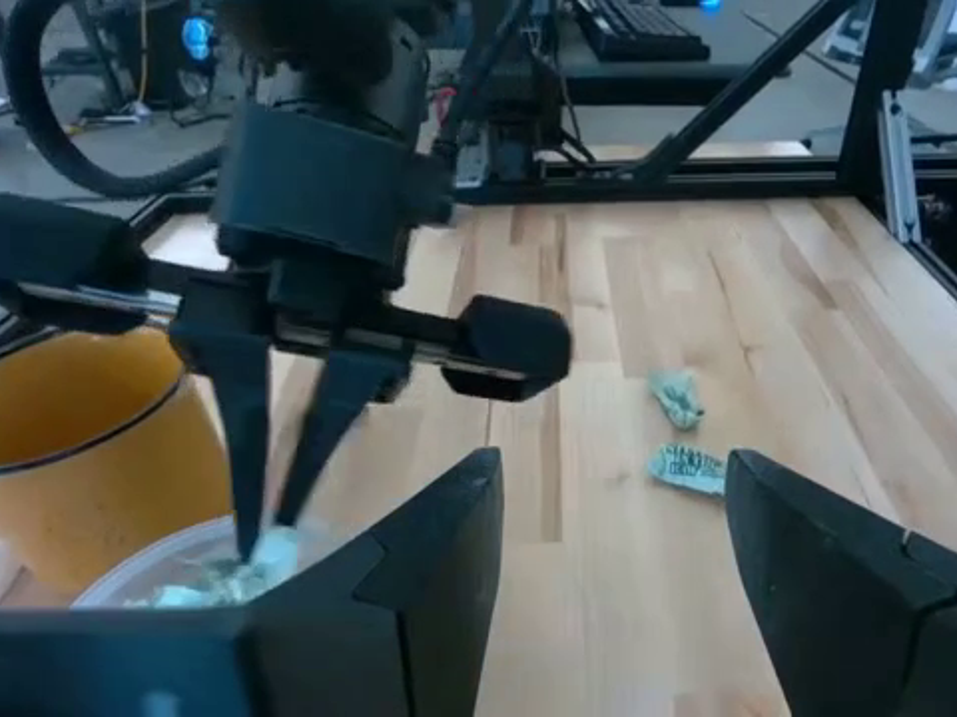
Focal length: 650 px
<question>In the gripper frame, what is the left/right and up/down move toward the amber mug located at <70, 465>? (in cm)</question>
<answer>left 20.6cm; down 7.0cm</answer>
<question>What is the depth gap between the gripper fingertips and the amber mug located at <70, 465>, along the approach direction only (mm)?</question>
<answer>130mm</answer>
